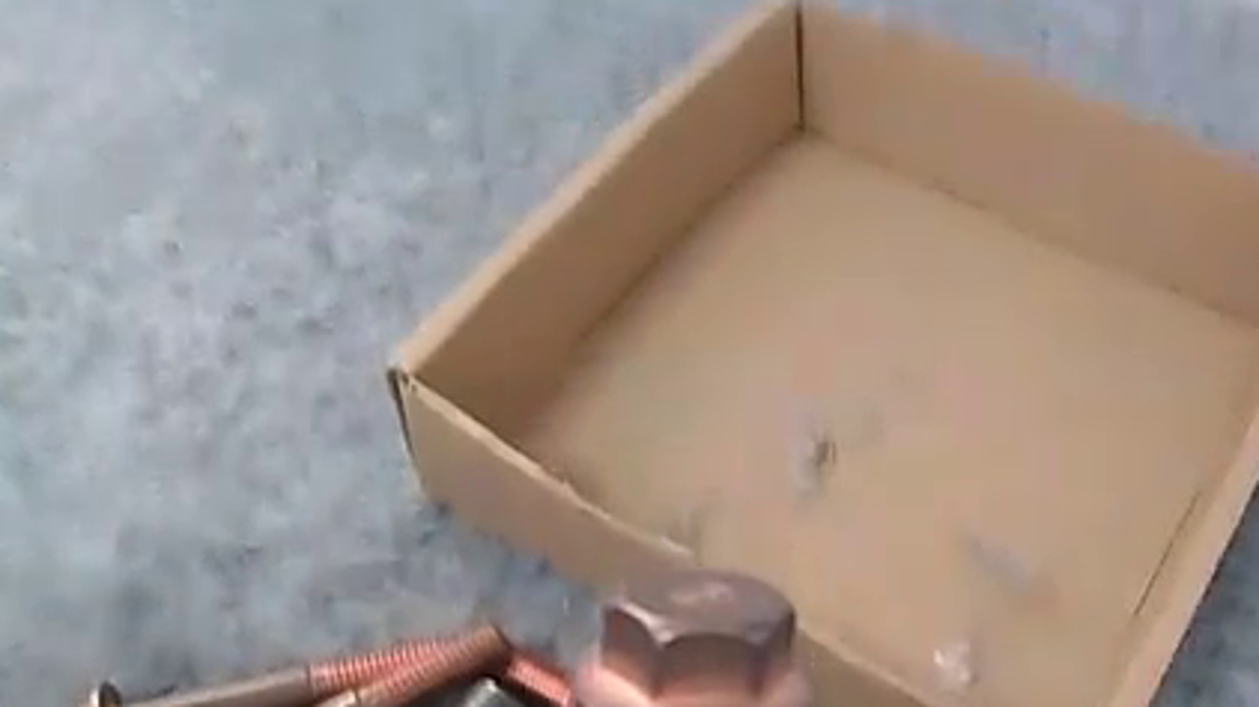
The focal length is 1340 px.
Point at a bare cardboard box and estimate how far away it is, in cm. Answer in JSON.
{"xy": [905, 332], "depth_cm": 33.6}
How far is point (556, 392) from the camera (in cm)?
31.5
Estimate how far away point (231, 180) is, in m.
0.35
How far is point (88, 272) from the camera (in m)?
0.33
